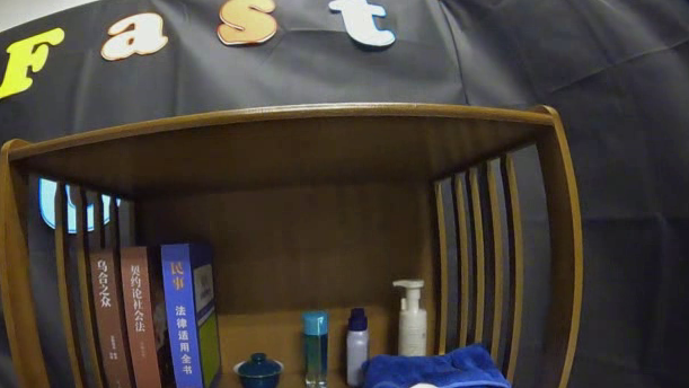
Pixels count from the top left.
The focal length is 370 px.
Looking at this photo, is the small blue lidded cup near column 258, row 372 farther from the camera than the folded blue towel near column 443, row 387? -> yep
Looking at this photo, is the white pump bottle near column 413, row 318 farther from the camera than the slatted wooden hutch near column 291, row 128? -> yep
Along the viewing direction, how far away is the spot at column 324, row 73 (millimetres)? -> 1153 mm
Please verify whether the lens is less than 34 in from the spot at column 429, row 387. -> yep
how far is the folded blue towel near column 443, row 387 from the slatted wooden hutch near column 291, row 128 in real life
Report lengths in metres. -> 0.379 m
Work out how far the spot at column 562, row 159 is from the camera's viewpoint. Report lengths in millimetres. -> 348 mm
